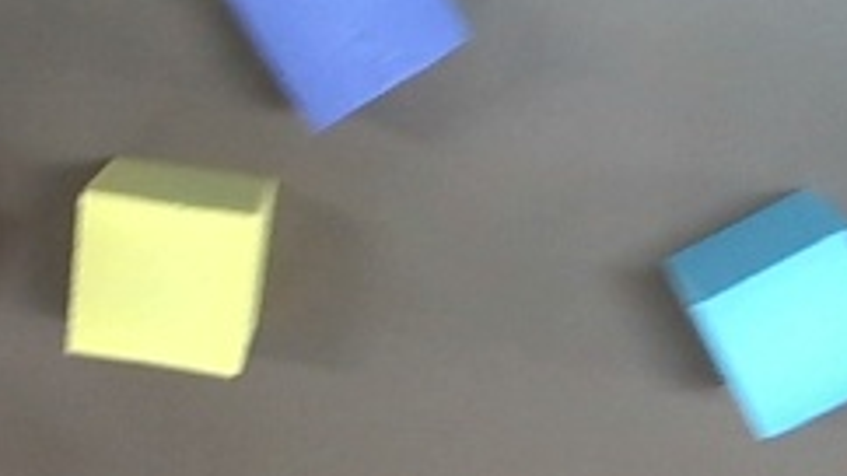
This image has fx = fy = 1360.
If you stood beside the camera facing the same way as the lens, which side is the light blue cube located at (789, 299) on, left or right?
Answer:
right
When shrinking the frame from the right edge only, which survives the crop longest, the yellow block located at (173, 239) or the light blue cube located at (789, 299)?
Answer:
the yellow block
